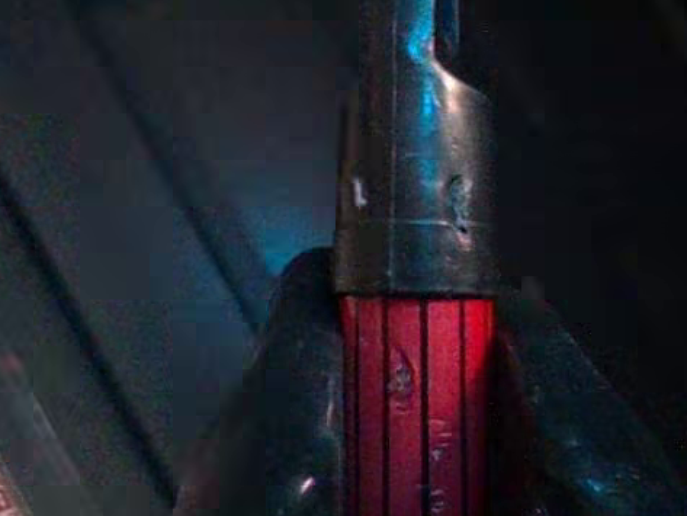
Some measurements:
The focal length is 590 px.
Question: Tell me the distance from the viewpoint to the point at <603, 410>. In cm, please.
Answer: 6.2 cm.

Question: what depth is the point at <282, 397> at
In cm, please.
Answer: 6.3 cm.

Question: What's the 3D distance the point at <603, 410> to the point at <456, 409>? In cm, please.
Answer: 1.6 cm.

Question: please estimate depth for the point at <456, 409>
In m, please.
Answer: 0.069 m.

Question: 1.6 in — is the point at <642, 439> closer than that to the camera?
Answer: No.

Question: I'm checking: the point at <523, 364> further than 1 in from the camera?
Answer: Yes.

